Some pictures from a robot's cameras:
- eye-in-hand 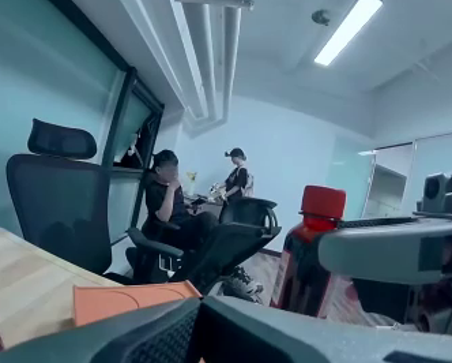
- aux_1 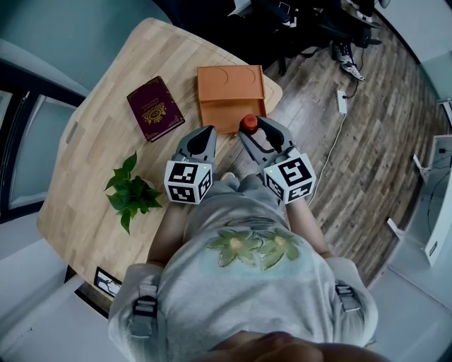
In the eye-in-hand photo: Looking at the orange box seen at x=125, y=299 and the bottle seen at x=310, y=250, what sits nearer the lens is the bottle.
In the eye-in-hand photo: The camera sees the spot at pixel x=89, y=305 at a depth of 0.252 m.
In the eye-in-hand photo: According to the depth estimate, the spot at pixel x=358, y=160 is 3.455 m from the camera.
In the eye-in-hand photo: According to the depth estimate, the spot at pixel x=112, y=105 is 1.461 m from the camera.
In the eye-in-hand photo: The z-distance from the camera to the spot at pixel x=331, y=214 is 0.130 m.
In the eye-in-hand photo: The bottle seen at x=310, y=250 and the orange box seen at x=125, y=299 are 0.337 m apart.
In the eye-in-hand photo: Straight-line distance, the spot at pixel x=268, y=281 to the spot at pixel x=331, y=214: 2.603 m.
